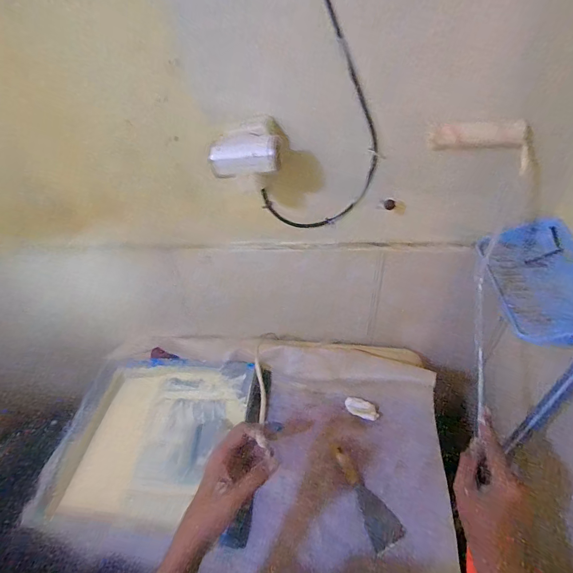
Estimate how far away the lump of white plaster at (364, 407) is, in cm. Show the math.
Opposite edges: (344, 401), (379, 416)
Physical size across the line of sight ~ 7.2 cm
Apparent size = sqrt((379 - 344)**2 + (416 - 401)**2) = 38 px
Focal length ~ 340 px
Distance from the camera = focal length * physical size / apparent size = 340 * 7.2 / 38 = 64.4 cm
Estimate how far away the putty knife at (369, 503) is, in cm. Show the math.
Opposite edges: (338, 445), (382, 553)
Physical size across the line of sight ~ 19.4 cm
Apparent size = sqrt((382 - 338)**2 + (553 - 445)**2) = 117 px
Distance from the camera = focal length * physical size / apparent size = 340 * 19.4 / 117 = 56.4 cm
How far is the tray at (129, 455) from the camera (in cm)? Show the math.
Opposite edges: (28, 518), (253, 366)
Physical size across the line of sight ~ 49.7 cm
Apparent size = sqrt((253 - 28)**2 + (518 - 366)**2) = 272 px
Distance from the camera = focal length * physical size / apparent size = 340 * 49.7 / 272 = 62.1 cm
